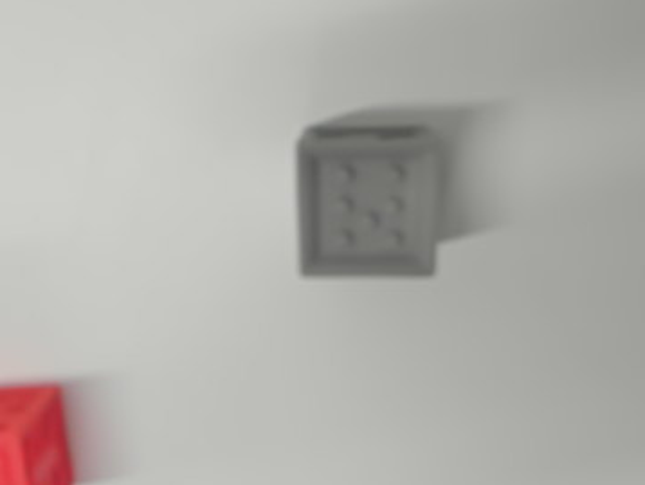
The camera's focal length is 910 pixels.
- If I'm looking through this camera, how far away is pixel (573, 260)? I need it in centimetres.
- about 41.0 centimetres
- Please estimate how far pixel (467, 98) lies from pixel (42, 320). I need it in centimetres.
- about 21.8 centimetres
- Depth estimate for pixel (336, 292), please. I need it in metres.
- about 0.418 metres
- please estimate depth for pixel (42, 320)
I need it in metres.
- about 0.427 metres
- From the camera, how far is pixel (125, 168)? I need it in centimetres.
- about 41.0 centimetres
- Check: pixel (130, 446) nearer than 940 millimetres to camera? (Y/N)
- Y
